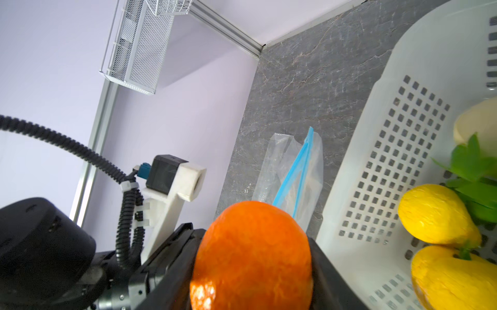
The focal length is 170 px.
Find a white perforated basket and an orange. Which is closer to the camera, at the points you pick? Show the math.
White perforated basket: pixel (439, 76), depth ≈ 16.9 cm
Orange: pixel (252, 269), depth ≈ 6.7 cm
Comparison: 6.7 < 16.9
Closer: orange
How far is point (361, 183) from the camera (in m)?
0.180
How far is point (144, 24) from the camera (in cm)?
36.5
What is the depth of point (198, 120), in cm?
62.2
